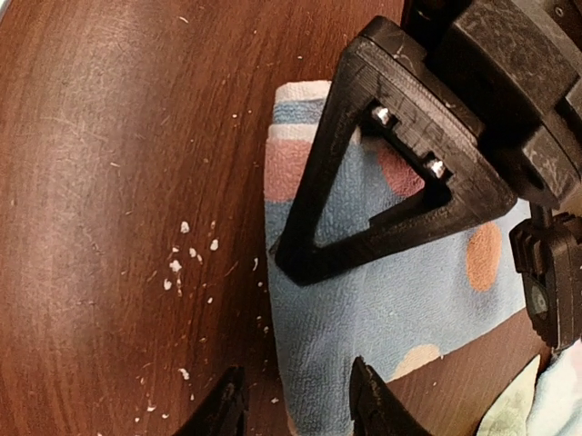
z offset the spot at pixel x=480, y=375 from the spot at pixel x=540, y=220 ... 10.7 centimetres
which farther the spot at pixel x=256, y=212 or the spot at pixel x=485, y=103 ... The spot at pixel x=256, y=212
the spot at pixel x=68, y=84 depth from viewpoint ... 8.7 centimetres
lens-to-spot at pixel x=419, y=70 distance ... 6.8 centimetres
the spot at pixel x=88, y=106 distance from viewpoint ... 9.1 centimetres
